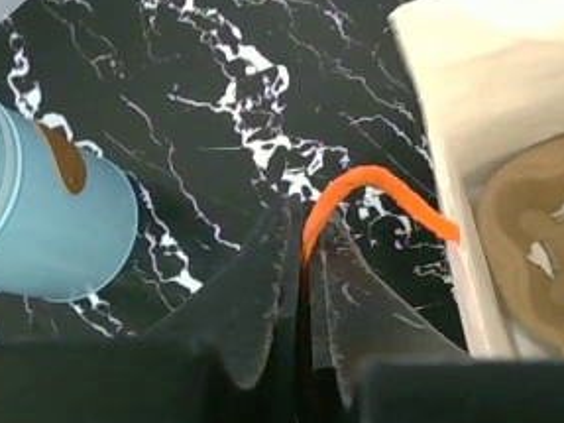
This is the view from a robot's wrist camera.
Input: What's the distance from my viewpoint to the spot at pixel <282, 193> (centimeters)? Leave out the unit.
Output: 51.8
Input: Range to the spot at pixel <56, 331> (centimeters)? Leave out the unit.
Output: 54.7
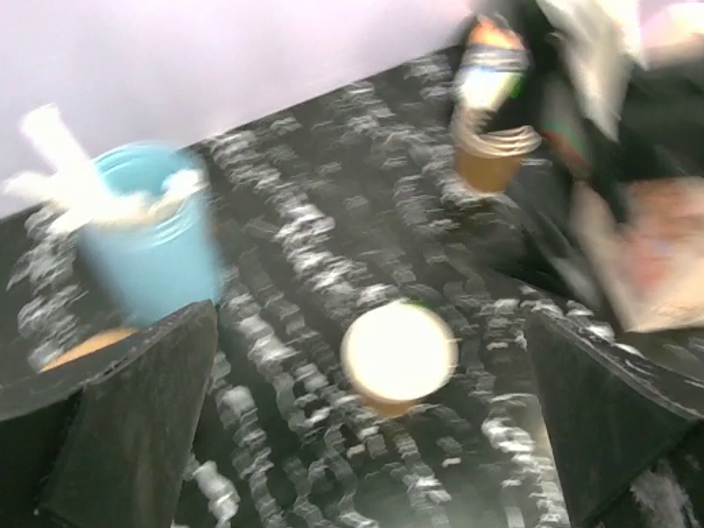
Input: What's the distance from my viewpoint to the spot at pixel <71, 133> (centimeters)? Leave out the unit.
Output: 59.6
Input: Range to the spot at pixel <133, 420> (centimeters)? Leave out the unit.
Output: 10.0
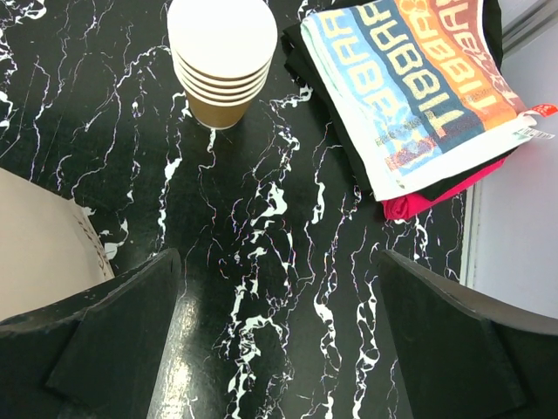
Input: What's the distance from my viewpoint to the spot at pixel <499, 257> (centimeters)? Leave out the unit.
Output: 44.5
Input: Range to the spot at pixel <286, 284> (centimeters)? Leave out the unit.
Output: 39.4
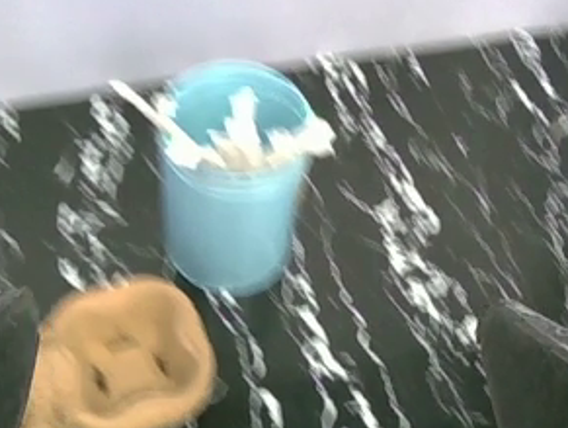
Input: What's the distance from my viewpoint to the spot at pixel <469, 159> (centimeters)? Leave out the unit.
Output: 73.4
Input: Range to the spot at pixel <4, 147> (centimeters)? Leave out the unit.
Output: 68.5
